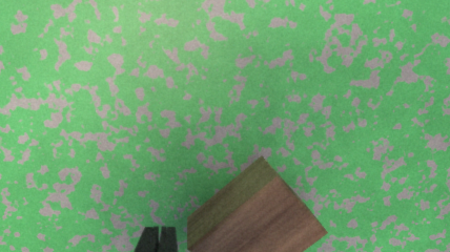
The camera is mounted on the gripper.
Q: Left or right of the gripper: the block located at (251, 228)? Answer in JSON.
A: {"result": "right"}
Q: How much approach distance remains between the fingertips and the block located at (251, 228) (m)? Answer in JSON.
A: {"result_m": 0.008}
